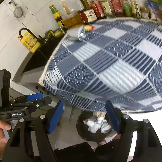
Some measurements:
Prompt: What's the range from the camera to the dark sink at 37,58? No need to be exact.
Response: 65 cm.

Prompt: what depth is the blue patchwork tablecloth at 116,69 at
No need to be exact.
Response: 16 cm.

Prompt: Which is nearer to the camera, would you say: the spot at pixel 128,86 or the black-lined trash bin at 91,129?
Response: The spot at pixel 128,86.

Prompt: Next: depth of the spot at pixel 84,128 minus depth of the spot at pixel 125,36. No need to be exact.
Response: 27 cm.

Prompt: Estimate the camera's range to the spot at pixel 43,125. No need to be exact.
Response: 7 cm.

